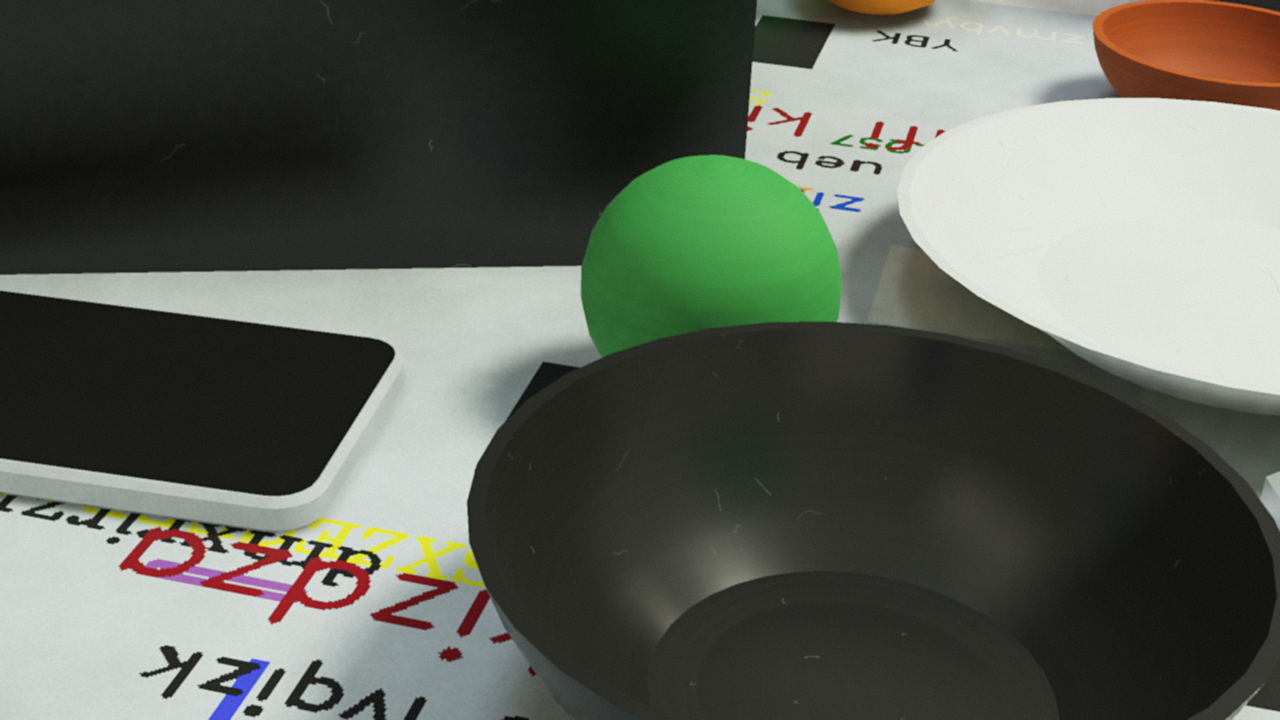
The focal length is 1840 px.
distance from the ball at (706, 254) to the point at (1088, 510): 0.091 metres
range the point at (1182, 678) to the point at (174, 265): 0.269 metres
distance from camera to the bowl at (1192, 50): 0.603 metres
measured depth of the ball at (706, 254): 0.373 metres
depth margin the point at (116, 346) over the point at (1088, 510): 0.069 metres
estimated depth of the point at (465, 306): 0.449 metres
measured depth of the point at (1223, 450): 0.405 metres
